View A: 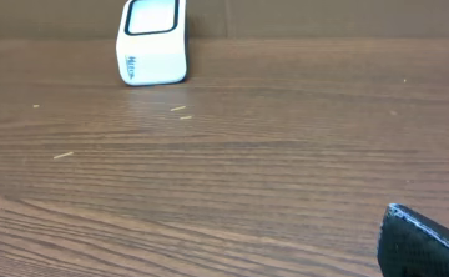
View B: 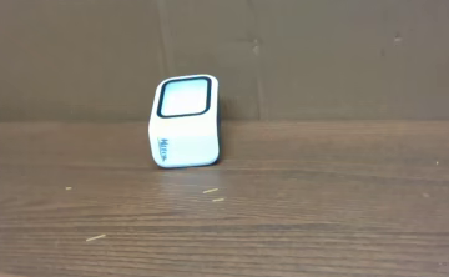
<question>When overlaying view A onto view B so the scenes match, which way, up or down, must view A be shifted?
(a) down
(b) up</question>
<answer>a</answer>
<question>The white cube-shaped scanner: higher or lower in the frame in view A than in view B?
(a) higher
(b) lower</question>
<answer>a</answer>
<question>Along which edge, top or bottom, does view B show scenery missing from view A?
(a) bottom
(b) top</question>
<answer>b</answer>
